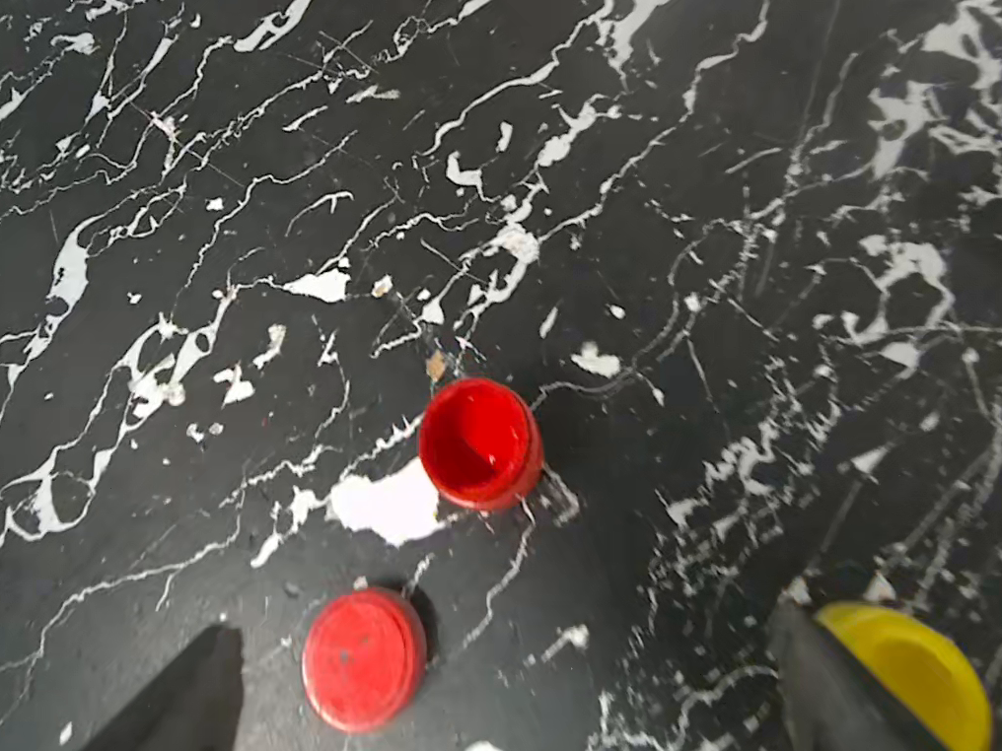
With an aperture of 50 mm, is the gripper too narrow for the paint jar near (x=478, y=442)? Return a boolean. false
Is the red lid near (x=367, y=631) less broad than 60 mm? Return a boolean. true
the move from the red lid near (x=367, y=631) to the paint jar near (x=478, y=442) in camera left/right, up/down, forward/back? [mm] right by 31 mm, up by 48 mm, forward by 7 mm
